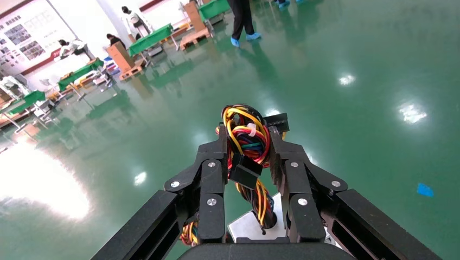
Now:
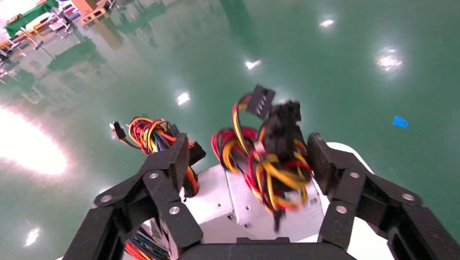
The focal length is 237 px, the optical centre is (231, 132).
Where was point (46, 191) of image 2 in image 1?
[71, 239]
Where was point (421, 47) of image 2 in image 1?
[443, 109]
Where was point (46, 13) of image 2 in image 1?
[92, 71]
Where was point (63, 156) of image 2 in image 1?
[90, 204]
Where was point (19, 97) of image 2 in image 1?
[58, 143]
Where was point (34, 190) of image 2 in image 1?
[60, 238]
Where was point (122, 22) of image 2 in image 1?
[155, 77]
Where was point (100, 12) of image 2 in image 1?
[137, 70]
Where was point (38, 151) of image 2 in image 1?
[69, 197]
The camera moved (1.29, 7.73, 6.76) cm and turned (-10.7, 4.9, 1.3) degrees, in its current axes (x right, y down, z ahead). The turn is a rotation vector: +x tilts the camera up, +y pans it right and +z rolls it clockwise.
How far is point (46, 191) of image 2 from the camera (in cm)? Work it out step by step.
Same point in image 1: (71, 239)
Lens distortion: small
Without the rotation = (71, 239) rotated by (10.7, -4.9, -1.3) degrees = (54, 198)
Disparity in x = 54 − 46 = 8 px, too small to triangulate
Depth by eye ≈ 179.7 cm
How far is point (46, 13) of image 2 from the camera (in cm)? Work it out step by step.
Same point in image 1: (92, 71)
Lens distortion: small
Without the rotation = (92, 71) rotated by (10.7, -4.9, -1.3) degrees = (50, 19)
Disparity in y = 19 − 13 = 6 px, too small to triangulate
Depth by eye ≈ 461.2 cm
